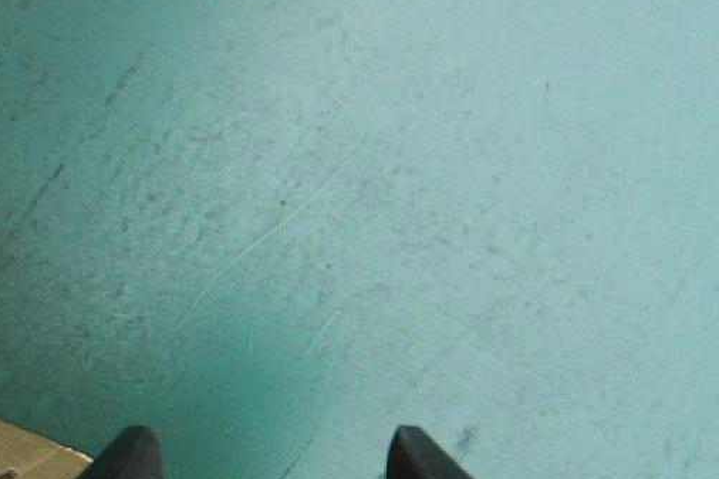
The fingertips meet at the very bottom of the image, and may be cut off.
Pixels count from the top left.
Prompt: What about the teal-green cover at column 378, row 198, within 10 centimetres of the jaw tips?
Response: No

